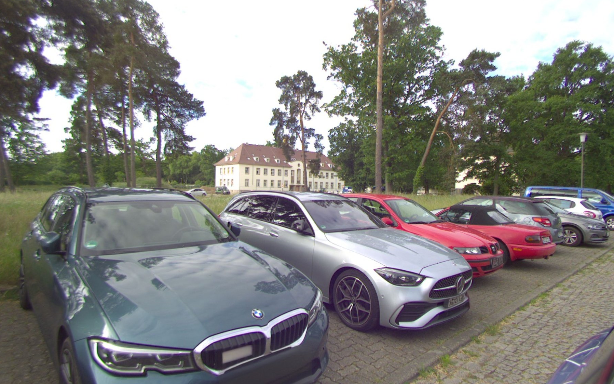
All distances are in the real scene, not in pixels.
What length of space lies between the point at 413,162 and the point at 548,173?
24.5 meters

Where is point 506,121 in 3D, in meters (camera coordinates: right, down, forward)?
(31.82, -10.78, 54.48)

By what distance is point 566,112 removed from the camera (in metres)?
58.8

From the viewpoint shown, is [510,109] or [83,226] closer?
[83,226]

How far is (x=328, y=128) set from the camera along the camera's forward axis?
7833 centimetres

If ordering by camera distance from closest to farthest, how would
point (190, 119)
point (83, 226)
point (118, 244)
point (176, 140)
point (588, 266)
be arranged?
point (83, 226)
point (118, 244)
point (588, 266)
point (176, 140)
point (190, 119)

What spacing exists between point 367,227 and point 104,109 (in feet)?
149

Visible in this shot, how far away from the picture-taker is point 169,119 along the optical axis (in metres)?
46.0

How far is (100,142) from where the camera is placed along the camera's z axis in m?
49.0

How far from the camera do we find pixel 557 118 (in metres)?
62.1

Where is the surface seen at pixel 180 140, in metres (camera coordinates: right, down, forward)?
(-17.26, -6.76, 46.20)

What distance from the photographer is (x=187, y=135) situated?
154 feet

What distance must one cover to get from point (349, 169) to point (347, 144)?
5.39m

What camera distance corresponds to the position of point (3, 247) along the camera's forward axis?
4757 mm

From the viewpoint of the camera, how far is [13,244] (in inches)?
177

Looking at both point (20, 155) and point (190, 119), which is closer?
point (190, 119)

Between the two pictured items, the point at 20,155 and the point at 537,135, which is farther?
the point at 20,155

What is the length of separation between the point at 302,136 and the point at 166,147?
22.5 meters

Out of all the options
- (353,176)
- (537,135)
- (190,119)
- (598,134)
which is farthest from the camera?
(353,176)

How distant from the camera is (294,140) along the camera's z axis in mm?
60971

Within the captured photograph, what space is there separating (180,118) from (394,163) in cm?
3075

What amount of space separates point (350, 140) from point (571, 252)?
6922 cm

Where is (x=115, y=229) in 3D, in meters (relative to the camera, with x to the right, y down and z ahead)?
(-2.17, 0.40, 3.81)
